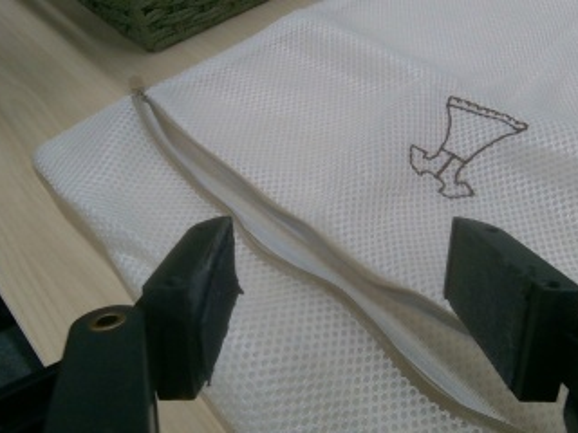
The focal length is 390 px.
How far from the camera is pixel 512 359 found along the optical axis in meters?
0.072

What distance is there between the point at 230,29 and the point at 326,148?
6.26 inches

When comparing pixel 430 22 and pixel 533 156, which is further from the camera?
pixel 430 22

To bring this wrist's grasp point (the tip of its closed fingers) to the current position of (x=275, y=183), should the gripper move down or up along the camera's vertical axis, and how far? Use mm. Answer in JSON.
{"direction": "up", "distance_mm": 28}

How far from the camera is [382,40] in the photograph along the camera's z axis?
12.03 inches

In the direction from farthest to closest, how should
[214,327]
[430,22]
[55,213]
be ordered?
1. [430,22]
2. [55,213]
3. [214,327]

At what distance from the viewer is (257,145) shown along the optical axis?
0.802 feet

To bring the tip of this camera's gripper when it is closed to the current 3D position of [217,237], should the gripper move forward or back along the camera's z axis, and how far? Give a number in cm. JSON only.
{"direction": "back", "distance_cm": 2.5}

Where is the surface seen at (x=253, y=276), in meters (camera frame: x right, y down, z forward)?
(-0.017, 0.030, 0.196)

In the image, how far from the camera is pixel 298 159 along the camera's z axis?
23.7 centimetres

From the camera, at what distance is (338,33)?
298 millimetres

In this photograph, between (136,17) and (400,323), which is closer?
(400,323)

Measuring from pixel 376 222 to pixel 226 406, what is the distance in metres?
0.113

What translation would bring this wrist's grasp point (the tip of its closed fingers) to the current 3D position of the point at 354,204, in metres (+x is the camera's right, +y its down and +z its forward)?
(0.023, -0.015, 0.101)

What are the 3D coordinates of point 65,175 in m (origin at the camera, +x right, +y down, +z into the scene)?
(-0.130, -0.024, 0.233)

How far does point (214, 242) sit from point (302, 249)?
121 millimetres

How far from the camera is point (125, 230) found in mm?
214

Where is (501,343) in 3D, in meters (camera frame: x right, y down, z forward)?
(0.042, 0.025, 0.076)

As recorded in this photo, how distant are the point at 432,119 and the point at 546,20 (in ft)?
0.622

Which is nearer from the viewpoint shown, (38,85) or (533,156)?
(533,156)

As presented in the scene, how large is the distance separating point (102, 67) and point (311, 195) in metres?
0.198

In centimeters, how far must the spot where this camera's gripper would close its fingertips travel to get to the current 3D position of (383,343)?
8.2

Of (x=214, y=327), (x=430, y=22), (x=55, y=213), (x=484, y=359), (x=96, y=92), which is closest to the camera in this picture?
(x=214, y=327)

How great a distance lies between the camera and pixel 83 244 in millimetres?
209

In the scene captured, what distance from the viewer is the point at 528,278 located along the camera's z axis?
68 mm

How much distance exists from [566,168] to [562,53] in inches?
5.74

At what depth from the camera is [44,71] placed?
29.6cm
